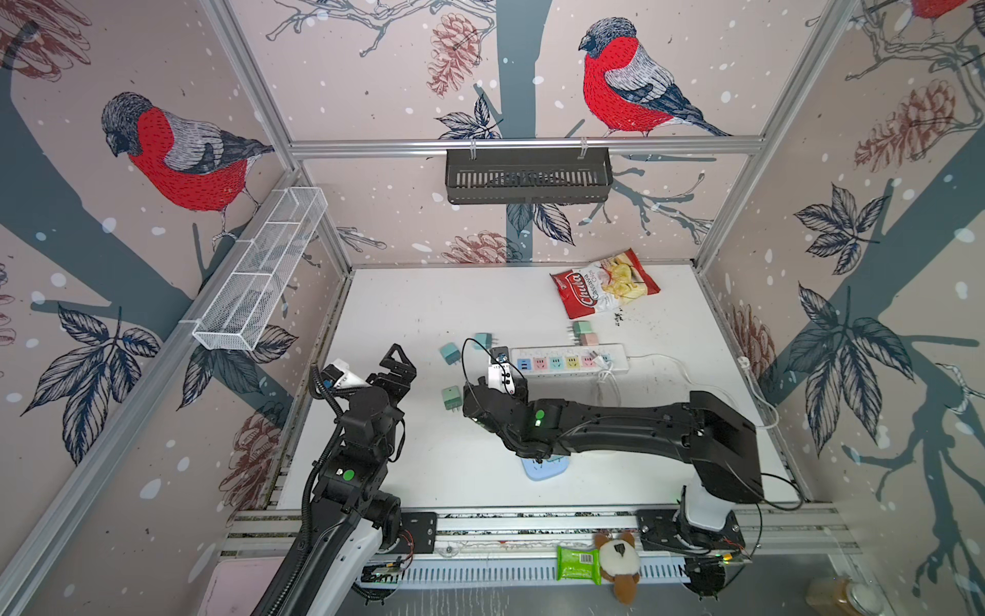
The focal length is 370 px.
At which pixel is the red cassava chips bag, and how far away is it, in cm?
(607, 283), 110.5 cm
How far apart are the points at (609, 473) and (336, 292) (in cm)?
97.7
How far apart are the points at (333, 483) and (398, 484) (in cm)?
31.2
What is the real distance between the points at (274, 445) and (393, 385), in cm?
47.6
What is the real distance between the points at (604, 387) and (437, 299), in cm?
56.0
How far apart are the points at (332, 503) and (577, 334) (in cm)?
70.8
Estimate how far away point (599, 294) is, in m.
1.107
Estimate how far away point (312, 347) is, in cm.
110.3
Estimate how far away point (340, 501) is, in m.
0.521
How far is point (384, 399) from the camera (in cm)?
56.7
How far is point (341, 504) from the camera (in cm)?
51.9
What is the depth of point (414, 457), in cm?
87.0
